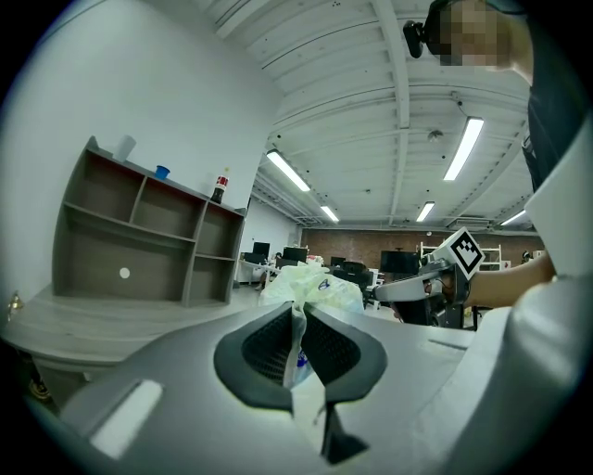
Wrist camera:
Between the spot at <394, 270> and the spot at <283, 124>, the one more in the foreground is the spot at <283, 124>.
Of the pair the spot at <344, 153> and the spot at <343, 242>, the one farther out is the spot at <343, 242>.
Of the spot at <209, 279> and the spot at <410, 247>, the lower depth value goes to the spot at <209, 279>.
The distance between the lens and the spot at <242, 201> is 3.2 feet.
